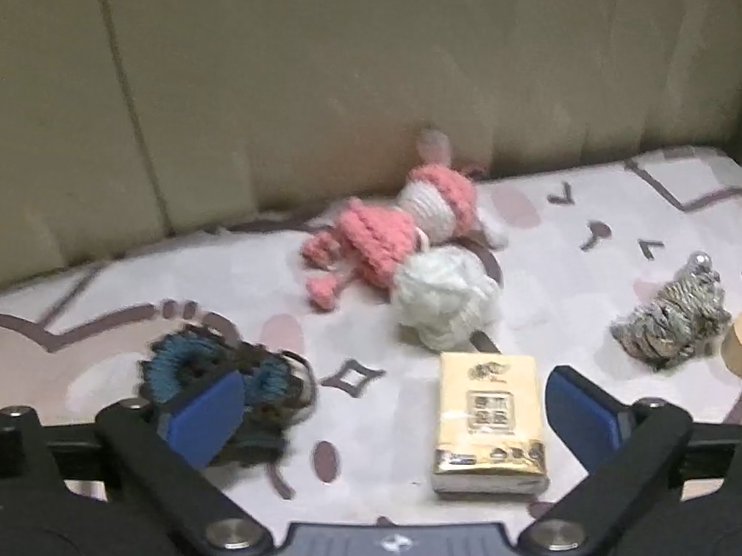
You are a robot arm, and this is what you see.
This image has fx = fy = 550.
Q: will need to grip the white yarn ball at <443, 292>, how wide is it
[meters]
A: 0.058 meters
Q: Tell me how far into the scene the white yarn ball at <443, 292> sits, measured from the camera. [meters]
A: 0.298 meters
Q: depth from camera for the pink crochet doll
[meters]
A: 0.336 meters
